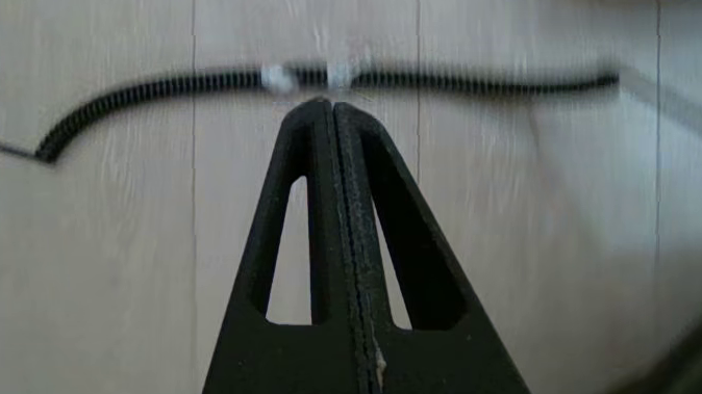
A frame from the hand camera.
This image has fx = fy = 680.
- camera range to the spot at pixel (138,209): 25.9 inches.
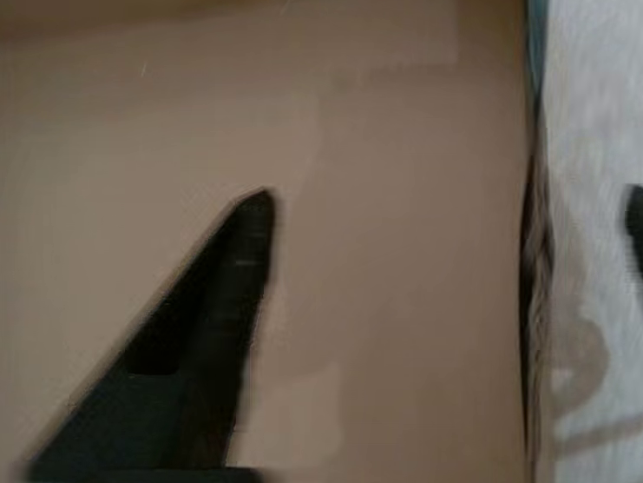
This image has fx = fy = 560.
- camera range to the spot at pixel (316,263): 9.3 inches.
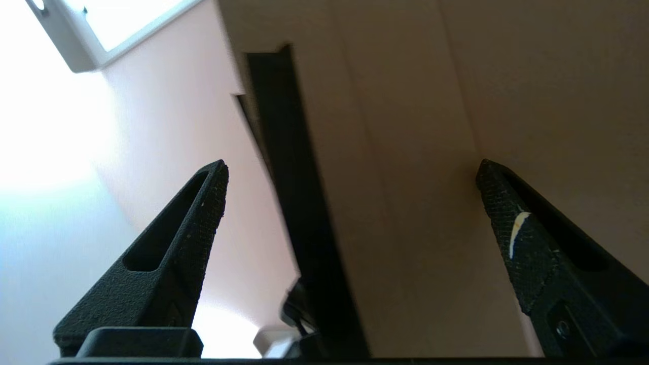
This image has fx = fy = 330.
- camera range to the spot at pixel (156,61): 56.7 inches.
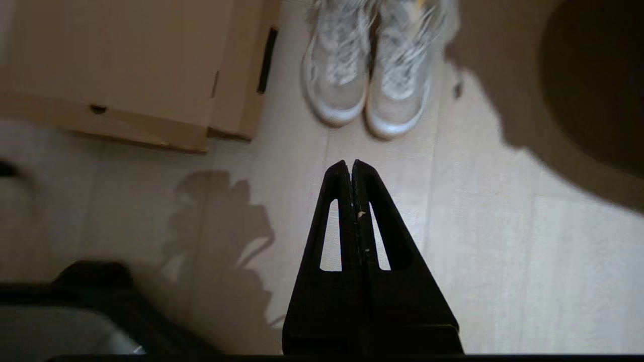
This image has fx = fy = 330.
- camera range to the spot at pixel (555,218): 25.1 inches.
